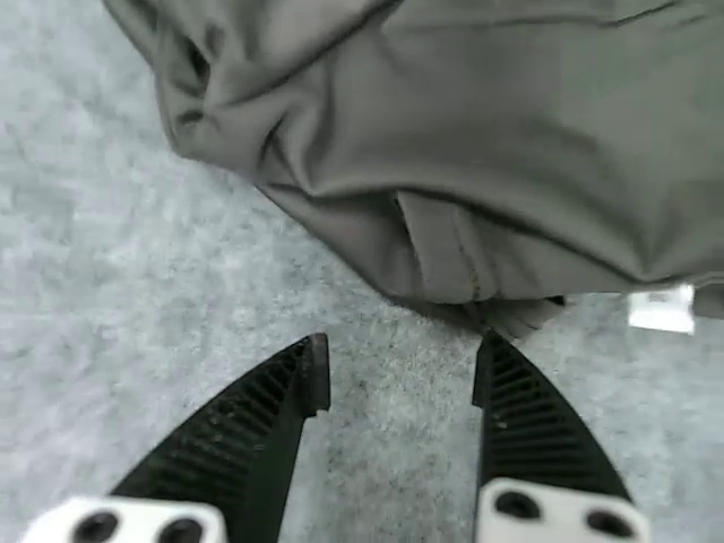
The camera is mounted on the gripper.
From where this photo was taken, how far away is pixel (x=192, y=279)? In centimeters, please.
15.6 centimetres
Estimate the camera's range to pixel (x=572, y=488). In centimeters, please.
7.9 centimetres
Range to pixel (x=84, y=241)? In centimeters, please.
14.9 centimetres
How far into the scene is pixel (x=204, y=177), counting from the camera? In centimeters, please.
15.8 centimetres
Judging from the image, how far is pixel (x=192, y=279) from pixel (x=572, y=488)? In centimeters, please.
11.6 centimetres
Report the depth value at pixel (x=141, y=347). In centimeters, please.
15.2 centimetres
